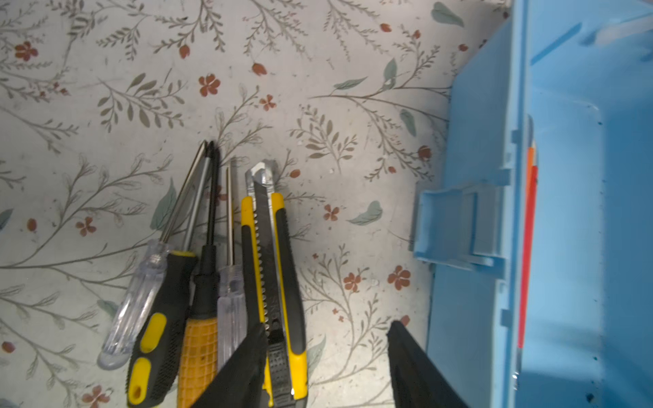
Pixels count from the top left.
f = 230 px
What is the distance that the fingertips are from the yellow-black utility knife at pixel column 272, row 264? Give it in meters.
0.070 m, roughly.
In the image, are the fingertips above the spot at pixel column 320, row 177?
No.
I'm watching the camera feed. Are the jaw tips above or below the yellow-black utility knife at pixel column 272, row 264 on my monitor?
In the photo, the jaw tips are below the yellow-black utility knife at pixel column 272, row 264.
